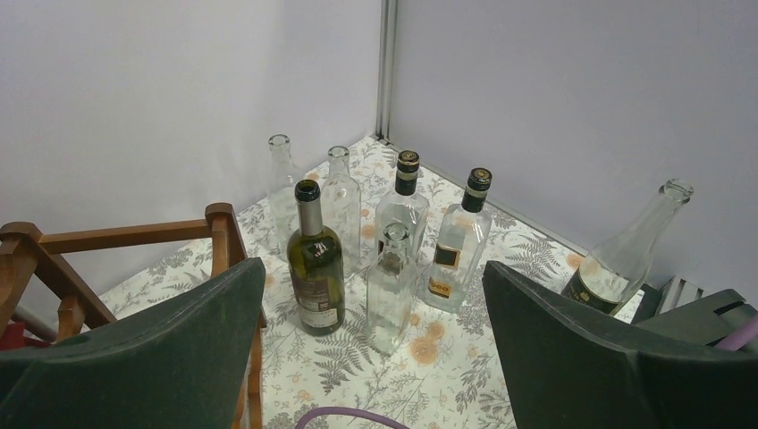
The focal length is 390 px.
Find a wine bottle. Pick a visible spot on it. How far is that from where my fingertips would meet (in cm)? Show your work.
Where the fingertips would meet: at (375, 267), depth ≈ 14.9 cm
Wine bottle: at (314, 249), depth ≈ 48.5 cm
Ahead = object depth − fingertip depth = 48.5 − 14.9 = 33.6 cm
Right of the fingertips ≈ -8.2 cm
Down from the fingertips ≈ 2.1 cm
Distance = √(ahead² + right² + down²) = √(33.6² + (-8.2)² + 2.1²) = 34.6 cm
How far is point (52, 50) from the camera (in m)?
0.449
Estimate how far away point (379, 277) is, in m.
0.476
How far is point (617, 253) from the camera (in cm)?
52.0
